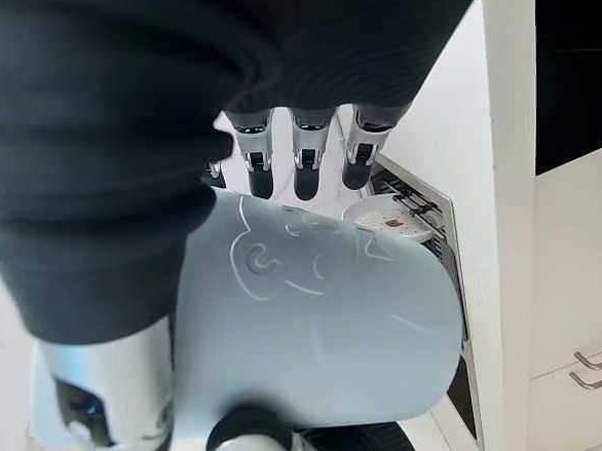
Q: Quick one: the spot at (104,351) or the spot at (375,221), which is farther out from the camera?
A: The spot at (375,221), it's more distant.
Q: Range to the spot at (140,324)? Answer in cm.
A: Looks like 6.9 centimetres.
Q: Which one's further back, the spot at (211,368) or the spot at (362,179)?
A: That's the spot at (362,179).
Q: Which would the camera see as farther away: the spot at (167,135) or the spot at (213,424)?
A: It would be the spot at (213,424).
